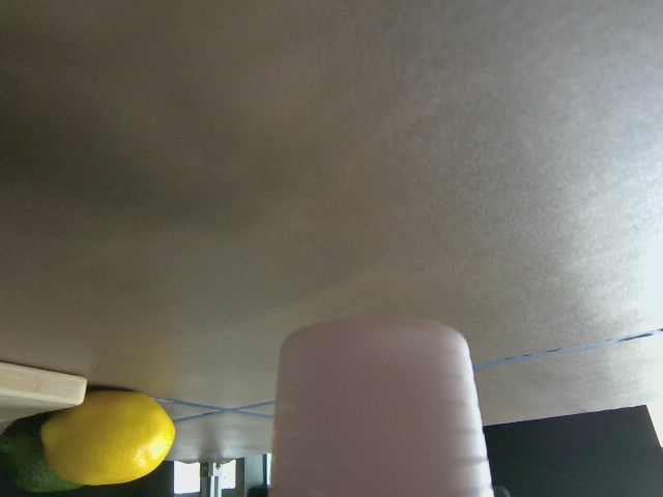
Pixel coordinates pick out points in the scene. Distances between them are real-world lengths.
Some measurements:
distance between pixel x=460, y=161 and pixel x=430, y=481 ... 80 millimetres
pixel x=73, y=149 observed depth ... 115 millimetres
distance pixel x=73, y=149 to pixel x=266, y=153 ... 46 millimetres
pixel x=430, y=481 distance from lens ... 105 millimetres
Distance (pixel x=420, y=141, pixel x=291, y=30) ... 45 millimetres
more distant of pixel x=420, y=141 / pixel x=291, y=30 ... Pixel x=420, y=141
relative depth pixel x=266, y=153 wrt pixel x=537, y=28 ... 29 millimetres
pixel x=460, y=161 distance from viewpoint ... 130 millimetres
